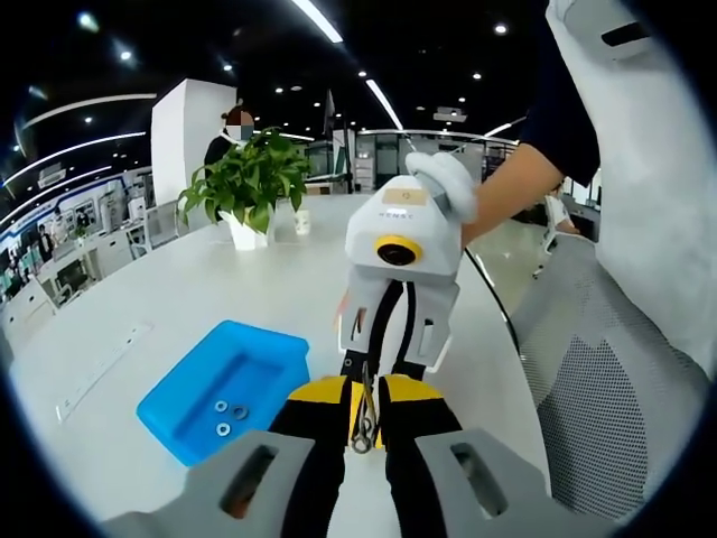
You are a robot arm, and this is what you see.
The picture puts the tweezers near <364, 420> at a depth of 0.14m.
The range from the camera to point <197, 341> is 0.28m.
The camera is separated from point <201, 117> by 2.10m.
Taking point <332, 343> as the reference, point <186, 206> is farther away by 0.17m.
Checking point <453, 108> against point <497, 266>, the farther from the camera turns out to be point <453, 108>.
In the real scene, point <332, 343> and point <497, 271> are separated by 2.44m, point to point.
